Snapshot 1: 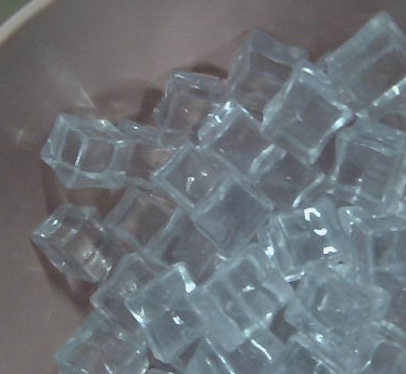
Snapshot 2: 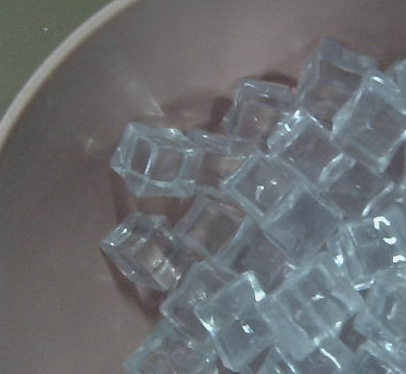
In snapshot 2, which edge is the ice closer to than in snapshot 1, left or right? right
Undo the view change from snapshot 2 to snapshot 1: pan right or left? left
